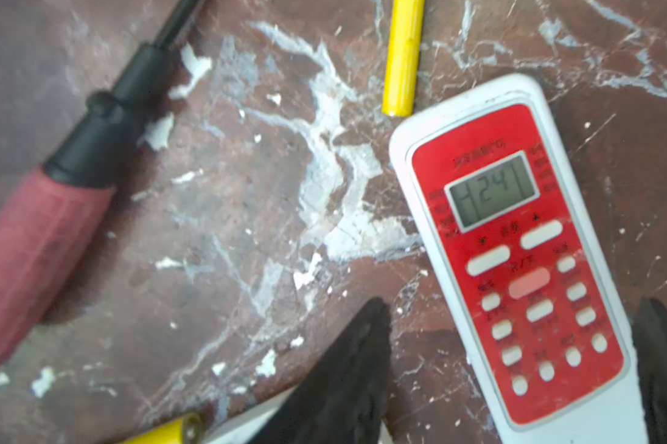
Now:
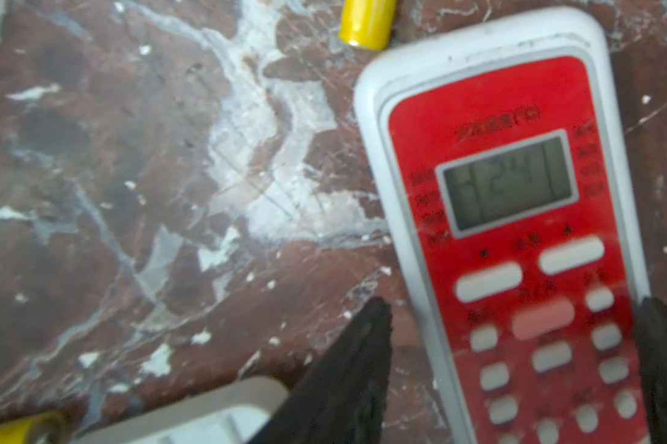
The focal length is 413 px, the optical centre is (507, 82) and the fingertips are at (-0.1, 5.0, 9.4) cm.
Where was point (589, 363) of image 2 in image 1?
[567, 313]
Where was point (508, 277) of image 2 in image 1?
[501, 255]
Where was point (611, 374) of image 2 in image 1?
[584, 319]
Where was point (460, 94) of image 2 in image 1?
[454, 137]
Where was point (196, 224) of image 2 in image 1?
[292, 254]
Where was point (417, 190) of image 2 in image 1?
[434, 203]
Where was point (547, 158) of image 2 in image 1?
[515, 171]
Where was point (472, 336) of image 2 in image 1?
[482, 301]
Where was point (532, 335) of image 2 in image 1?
[523, 295]
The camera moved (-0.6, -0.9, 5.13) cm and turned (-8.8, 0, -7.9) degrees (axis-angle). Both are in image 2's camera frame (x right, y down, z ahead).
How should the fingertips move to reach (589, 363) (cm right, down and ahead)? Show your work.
In image 1: (567, 313)
Lens distortion: small
With the camera's turn undone = (567, 313) rotated by (8.8, 0, 7.9) degrees = (537, 241)
Shift in y = 241 − 363 = -122 px
Pixels from centre = 241 − 82 = 159 px
Depth = (focal length × move down − pixels from centre × move ahead) / shift = (413 × (-0.9) − 159 × 5.13) / (-122) = (-371.7 − 815.67) / (-122) = -1187.37 / (-122) = 9.7 cm
Right of the camera ≈ 1.9 cm
Down from the camera ≈ 6.2 cm
Offset = (right, down, depth) − fingertips = (1.9, 6.2, 9.7) − (-0.1, 5.0, 9.4) = (2.0, 1.2, 0.3) cm
Between the fingers? maybe
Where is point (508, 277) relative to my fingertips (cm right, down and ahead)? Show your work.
In image 1: (501, 255)
Lens distortion: small
With the camera's turn undone = (501, 255) rotated by (8.8, 0, 7.9) degrees = (483, 182)
Shift in y = 182 − 277 = -95 px
Pixels from centre = 182 − 82 = 100 px
Depth = (focal length × move down − pixels from centre × move ahead) / shift = (413 × (-0.9) − 100 × 5.13) / (-95) = (-371.7 − 513) / (-95) = -884.7 / (-95) = 9.3 cm
Right of the camera ≈ 0.0 cm
Down from the camera ≈ 4.1 cm
Offset = (right, down, depth) − fingertips = (0.0, 4.1, 9.3) − (-0.1, 5.0, 9.4) = (0.1, -0.9, -0.1) cm
Between the fingers? yes
